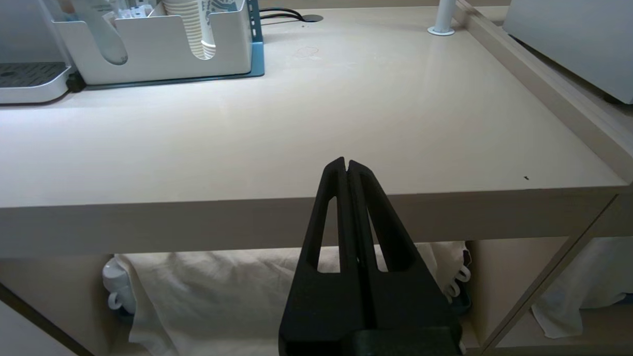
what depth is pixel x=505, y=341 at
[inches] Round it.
28 inches.
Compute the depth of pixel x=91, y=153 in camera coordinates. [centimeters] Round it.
43 centimeters.
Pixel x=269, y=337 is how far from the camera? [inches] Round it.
29 inches.
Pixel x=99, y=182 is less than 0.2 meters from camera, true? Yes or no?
No.
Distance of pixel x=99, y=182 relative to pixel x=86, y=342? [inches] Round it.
18 inches.
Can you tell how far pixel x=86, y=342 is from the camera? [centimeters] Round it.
65 centimeters.
